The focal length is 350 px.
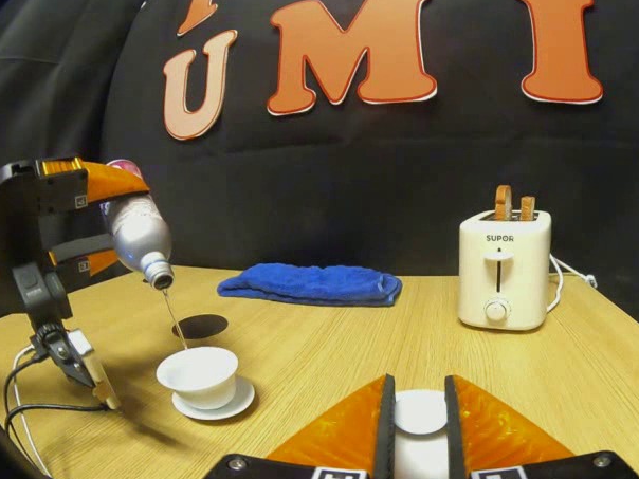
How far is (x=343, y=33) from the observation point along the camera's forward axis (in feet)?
1.940

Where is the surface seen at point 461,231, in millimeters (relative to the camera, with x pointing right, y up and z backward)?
(186, 12, -415)

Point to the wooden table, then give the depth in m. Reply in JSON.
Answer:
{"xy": [582, 393], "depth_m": 0.213}

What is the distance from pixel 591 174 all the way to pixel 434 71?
0.365 metres

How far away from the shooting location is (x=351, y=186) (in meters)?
0.682

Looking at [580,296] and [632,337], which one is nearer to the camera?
[632,337]

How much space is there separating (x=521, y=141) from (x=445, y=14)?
0.322 metres

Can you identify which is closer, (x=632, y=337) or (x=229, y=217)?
(x=632, y=337)

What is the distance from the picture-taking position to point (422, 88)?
546 mm

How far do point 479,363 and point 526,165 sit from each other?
0.406 m

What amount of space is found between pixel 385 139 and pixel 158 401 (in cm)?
61.0

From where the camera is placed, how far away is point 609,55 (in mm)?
338

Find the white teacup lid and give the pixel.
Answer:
(421, 412)

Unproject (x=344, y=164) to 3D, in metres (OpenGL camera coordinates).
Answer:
(0.047, 0.173, -0.676)

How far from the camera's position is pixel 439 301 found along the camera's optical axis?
1.779 ft

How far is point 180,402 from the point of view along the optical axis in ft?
0.939

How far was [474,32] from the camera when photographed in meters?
0.461

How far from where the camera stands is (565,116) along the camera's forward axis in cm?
43.1

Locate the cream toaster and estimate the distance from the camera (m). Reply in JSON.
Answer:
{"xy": [505, 269], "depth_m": 0.366}

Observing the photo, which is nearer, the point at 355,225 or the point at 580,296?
the point at 580,296
